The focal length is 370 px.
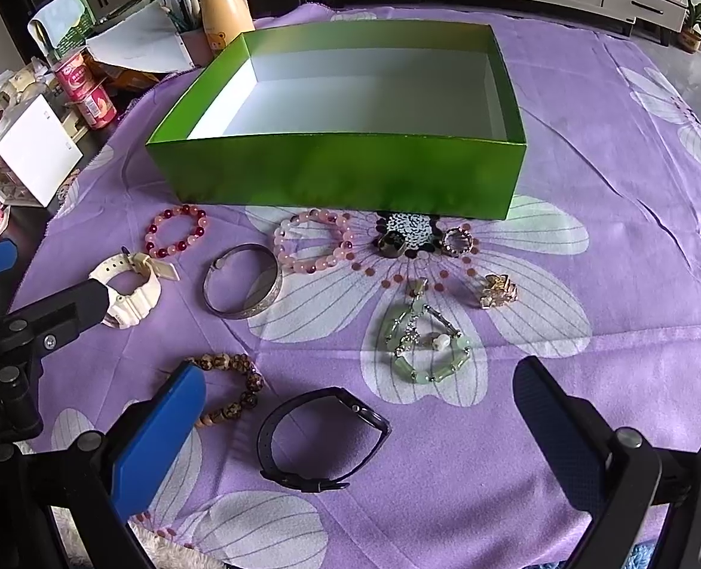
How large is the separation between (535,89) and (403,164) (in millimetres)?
248

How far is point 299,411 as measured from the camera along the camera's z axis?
20.7cm

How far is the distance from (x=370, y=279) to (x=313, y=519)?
0.155 meters

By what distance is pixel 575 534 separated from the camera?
14.2 cm

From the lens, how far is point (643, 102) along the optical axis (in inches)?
12.16

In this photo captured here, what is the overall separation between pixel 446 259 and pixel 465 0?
1.889m

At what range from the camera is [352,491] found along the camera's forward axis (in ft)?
0.592

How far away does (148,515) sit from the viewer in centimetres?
17.5

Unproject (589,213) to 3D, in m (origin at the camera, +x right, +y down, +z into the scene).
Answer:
(0.191, -0.054, 0.245)

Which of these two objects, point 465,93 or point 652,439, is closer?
point 652,439

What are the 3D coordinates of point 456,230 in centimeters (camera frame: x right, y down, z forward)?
(7.5, -3.7, 25.1)

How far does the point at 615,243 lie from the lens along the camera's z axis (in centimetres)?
22.9

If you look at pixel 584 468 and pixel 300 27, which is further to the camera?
pixel 300 27

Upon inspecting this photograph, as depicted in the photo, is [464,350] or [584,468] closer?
[584,468]

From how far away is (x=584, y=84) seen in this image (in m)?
0.333

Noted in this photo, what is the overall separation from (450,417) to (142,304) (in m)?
0.222

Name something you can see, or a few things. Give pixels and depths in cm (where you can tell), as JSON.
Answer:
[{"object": "empty green box", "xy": [343, 174], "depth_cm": 23.8}, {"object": "black band watch", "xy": [322, 439]}, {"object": "green stone bracelet", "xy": [426, 341]}]

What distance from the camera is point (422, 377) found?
8.04 inches
